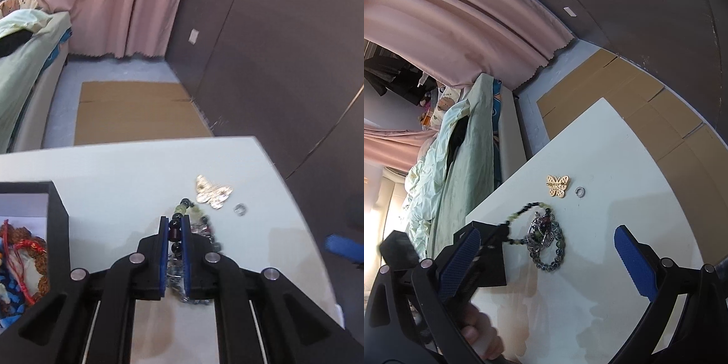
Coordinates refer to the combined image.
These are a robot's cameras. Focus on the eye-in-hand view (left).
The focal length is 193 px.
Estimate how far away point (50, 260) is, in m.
0.09
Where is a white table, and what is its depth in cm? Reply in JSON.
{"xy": [118, 182], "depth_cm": 19.1}
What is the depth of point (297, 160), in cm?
55.8
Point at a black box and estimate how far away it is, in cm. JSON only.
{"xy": [57, 207], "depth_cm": 11.5}
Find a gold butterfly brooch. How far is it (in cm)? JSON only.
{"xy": [212, 193], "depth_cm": 20.8}
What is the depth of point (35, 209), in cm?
12.7
